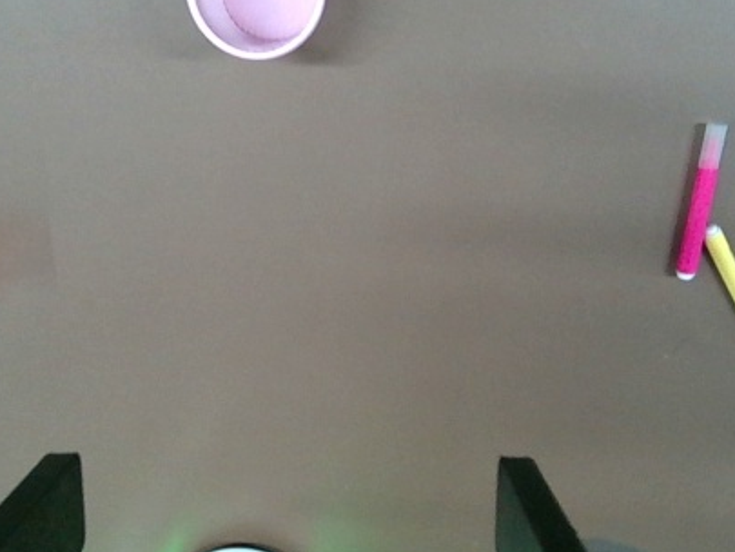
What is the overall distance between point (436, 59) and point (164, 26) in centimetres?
21.5

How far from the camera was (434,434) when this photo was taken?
0.677 meters

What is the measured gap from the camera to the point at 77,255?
0.604 m

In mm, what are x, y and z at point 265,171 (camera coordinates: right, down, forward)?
(-85, -87, 578)

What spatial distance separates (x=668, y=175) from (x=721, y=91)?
7.5 centimetres

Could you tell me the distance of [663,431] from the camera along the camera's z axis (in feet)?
2.222

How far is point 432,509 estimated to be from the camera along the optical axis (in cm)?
71.0

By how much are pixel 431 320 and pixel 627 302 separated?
6.75 inches

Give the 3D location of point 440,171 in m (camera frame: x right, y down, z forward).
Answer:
(0.059, -0.086, 0.580)

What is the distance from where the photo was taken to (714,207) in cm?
59.5

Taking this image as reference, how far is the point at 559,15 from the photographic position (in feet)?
1.750

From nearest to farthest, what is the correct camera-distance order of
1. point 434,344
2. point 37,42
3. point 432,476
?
point 37,42, point 434,344, point 432,476

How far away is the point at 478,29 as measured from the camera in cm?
53.7

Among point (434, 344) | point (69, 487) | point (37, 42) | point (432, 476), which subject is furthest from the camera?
point (432, 476)

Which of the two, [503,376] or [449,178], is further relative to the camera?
[503,376]

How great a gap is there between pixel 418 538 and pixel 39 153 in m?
0.512

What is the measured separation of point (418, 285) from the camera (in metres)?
0.618

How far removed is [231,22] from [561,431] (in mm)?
468

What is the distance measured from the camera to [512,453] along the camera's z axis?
68.5 cm

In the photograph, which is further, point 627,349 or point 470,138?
point 627,349

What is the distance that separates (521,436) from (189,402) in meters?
0.314

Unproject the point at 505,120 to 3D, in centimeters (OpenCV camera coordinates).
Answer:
(11.0, -12.5, 56.5)

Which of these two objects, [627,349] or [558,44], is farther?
[627,349]
